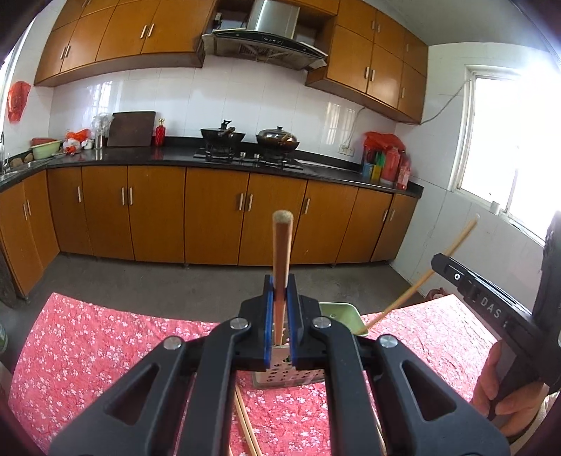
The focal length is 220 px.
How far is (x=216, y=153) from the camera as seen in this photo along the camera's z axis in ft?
4.466

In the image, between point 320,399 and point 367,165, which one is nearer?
point 320,399

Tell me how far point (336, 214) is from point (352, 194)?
199 millimetres

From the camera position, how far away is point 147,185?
110.1 cm

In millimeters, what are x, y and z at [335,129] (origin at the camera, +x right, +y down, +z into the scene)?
(528, -940, 1848)

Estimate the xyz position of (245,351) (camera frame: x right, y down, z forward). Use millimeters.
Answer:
(-11, 41, 63)

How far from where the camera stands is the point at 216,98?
1465 millimetres

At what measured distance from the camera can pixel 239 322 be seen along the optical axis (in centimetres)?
7.3

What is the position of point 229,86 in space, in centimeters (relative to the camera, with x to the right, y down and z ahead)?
(-40.7, -116.7, 144.7)

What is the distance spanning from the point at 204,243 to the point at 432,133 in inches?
86.53

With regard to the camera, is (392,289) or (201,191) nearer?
(201,191)

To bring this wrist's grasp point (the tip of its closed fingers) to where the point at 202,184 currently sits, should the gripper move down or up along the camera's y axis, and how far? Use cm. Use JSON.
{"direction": "up", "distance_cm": 30.1}

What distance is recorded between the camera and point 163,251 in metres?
1.331

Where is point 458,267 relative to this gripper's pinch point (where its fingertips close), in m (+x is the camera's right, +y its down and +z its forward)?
(0.167, 0.001, 0.016)

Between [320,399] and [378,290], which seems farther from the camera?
[378,290]

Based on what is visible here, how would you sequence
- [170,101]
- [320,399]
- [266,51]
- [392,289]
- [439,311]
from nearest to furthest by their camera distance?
[320,399] → [439,311] → [266,51] → [170,101] → [392,289]

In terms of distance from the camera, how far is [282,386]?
10.96 inches

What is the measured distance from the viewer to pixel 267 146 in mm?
1449

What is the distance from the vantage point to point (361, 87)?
135.5cm

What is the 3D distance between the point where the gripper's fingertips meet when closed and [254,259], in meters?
1.445

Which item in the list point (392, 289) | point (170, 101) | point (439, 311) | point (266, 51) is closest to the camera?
point (439, 311)

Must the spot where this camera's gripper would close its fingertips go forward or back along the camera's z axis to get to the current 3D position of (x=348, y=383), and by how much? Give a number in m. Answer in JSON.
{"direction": "back", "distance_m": 0.086}

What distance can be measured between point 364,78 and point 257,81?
2.893ft

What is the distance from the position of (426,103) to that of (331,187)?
1.464 meters

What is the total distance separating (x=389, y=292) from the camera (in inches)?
64.88

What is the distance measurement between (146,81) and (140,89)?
0.085 metres

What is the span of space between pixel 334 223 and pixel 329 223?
0.046 m
